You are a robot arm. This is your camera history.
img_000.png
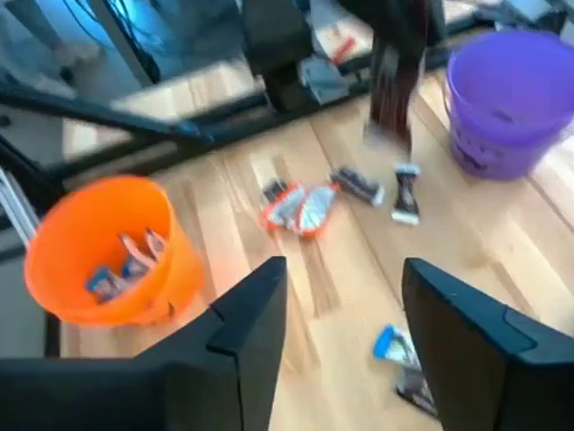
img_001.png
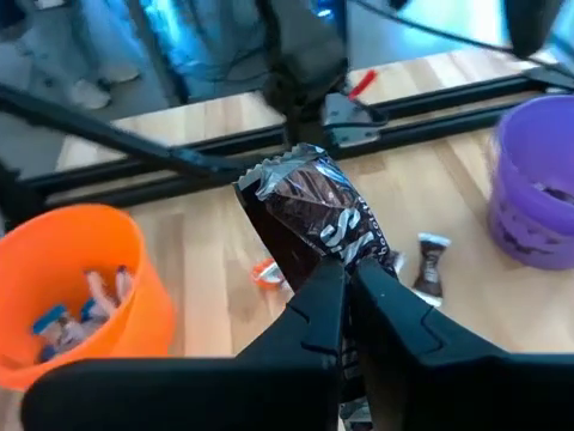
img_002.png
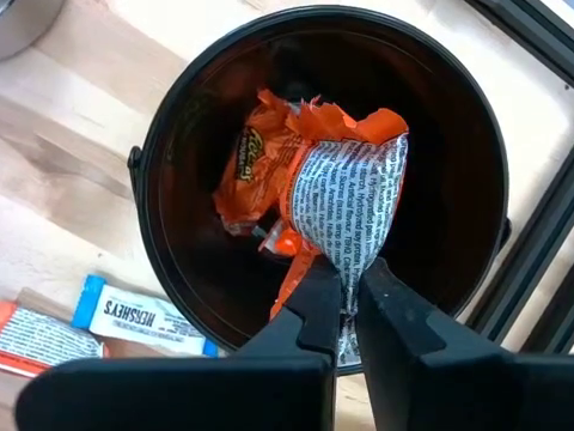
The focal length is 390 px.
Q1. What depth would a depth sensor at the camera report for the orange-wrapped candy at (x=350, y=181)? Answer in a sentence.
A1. The camera sees the orange-wrapped candy at (x=350, y=181) at a depth of 100 mm.

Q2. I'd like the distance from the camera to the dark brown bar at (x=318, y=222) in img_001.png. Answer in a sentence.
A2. The depth of the dark brown bar at (x=318, y=222) in img_001.png is 107 mm.

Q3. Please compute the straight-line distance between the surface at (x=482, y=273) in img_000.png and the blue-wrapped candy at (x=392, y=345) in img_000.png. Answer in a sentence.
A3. Measured in 3D, the distance from the surface at (x=482, y=273) in img_000.png to the blue-wrapped candy at (x=392, y=345) in img_000.png is 128 mm.

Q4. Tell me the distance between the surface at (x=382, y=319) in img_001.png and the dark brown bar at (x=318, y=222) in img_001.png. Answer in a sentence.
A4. A string stretched from the surface at (x=382, y=319) in img_001.png to the dark brown bar at (x=318, y=222) in img_001.png would measure 40 mm.

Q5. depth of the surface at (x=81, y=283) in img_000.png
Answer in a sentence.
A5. The distance from the camera to the surface at (x=81, y=283) in img_000.png is 441 mm.

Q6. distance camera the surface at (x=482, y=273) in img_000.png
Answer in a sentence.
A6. From the lens, the surface at (x=482, y=273) in img_000.png is about 402 mm away.

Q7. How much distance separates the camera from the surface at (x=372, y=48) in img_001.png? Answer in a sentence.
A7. Measured from the camera, the surface at (x=372, y=48) in img_001.png is 1950 mm away.

